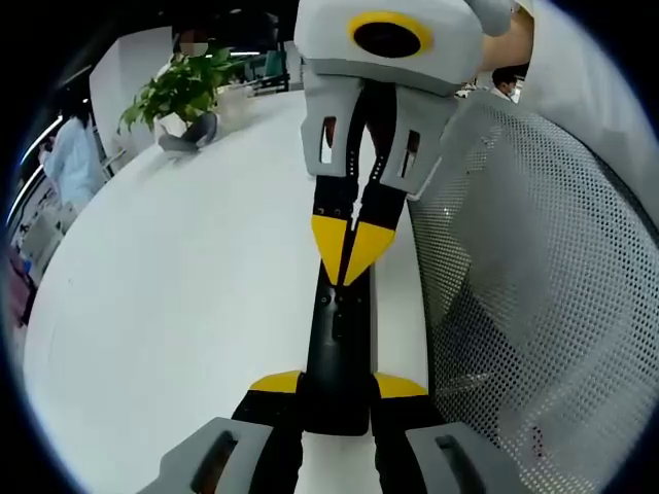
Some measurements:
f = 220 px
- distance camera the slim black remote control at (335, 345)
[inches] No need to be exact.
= 5
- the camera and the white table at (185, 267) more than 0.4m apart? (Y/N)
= N
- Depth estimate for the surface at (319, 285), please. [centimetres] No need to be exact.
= 16
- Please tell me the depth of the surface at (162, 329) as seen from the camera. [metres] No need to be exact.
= 0.14
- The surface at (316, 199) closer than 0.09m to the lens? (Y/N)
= N
